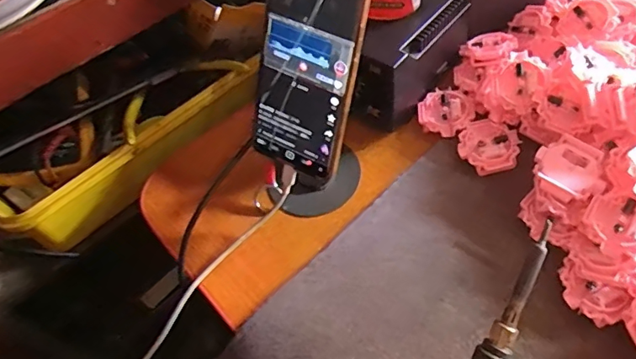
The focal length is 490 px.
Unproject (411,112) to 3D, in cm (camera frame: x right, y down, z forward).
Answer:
(9.2, -6.5, 46.6)

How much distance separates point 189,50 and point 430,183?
0.961ft

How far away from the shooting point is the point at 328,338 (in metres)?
0.368

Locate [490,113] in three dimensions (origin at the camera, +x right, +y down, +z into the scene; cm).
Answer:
(15.8, -6.0, 43.0)

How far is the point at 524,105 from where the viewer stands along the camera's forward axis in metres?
0.412

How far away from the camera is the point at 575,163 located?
371 mm

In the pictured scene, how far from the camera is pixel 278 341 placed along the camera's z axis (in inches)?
14.71

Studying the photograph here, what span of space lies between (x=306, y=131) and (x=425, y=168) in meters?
0.121

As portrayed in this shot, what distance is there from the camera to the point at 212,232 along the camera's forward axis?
440 millimetres

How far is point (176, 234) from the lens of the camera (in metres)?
0.448

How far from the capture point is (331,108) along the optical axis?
0.352m

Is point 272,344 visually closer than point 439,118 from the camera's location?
Yes

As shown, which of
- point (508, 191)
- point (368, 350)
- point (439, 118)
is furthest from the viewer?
point (439, 118)

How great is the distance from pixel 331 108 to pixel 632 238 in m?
0.227

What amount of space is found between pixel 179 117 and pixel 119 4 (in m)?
0.150

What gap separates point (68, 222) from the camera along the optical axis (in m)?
0.488

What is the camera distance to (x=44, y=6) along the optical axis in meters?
0.341

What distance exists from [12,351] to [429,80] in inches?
18.51

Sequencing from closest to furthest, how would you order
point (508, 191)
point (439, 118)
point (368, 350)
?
point (368, 350)
point (508, 191)
point (439, 118)

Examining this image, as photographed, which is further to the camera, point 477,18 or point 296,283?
point 477,18

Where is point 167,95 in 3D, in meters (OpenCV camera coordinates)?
(-0.160, -0.093, 0.558)

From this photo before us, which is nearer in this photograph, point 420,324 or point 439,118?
point 420,324

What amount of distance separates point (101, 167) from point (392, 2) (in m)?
0.300
